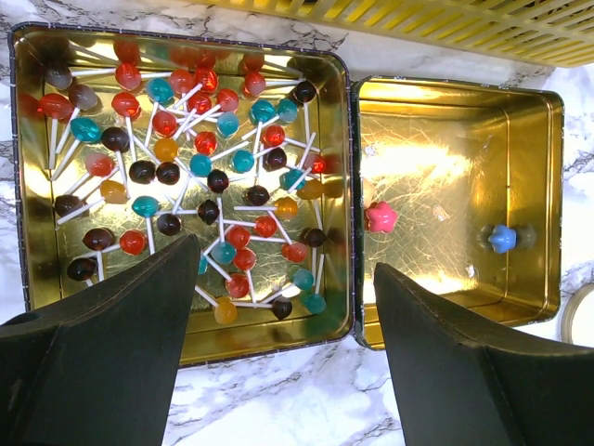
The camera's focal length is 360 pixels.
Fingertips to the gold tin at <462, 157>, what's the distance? About 22.2 centimetres
